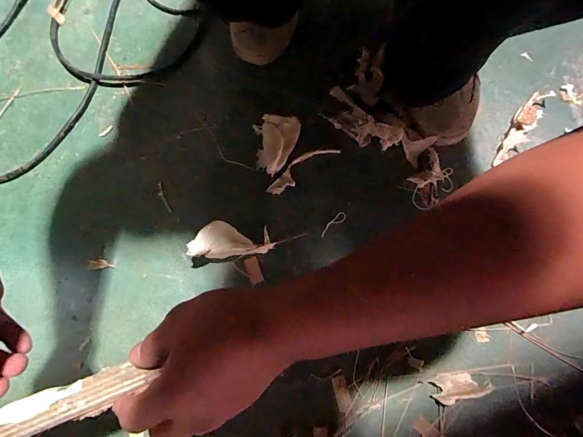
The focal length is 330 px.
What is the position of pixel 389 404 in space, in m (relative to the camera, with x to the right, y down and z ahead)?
(0.126, 0.240, 0.431)

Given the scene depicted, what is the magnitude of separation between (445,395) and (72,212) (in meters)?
0.583

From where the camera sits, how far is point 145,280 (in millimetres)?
474

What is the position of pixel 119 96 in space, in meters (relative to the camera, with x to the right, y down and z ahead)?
(-0.284, -0.203, 0.550)

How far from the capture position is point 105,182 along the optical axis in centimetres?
51.2

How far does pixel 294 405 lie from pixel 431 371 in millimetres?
184

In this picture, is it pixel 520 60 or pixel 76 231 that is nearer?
pixel 76 231

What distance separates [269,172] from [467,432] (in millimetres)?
428

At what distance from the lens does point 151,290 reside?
472 millimetres

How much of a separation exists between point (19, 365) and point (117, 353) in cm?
19.7

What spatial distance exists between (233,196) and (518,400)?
18.74 inches

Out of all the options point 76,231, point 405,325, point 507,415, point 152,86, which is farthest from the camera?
point 152,86

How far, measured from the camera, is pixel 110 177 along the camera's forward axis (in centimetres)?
51.3

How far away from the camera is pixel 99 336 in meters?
0.454

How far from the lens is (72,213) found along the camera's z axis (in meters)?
0.503

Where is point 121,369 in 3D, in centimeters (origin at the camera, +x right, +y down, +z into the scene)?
(-13.2, 11.7, 25.8)

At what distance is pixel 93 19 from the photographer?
59.1 cm

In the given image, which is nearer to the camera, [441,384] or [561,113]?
[441,384]

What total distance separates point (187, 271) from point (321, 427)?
27.2cm

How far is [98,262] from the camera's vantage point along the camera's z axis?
1.574 feet

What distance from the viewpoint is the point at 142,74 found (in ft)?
1.836

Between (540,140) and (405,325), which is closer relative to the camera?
(405,325)

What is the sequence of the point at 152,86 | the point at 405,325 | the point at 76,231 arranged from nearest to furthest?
the point at 405,325
the point at 76,231
the point at 152,86
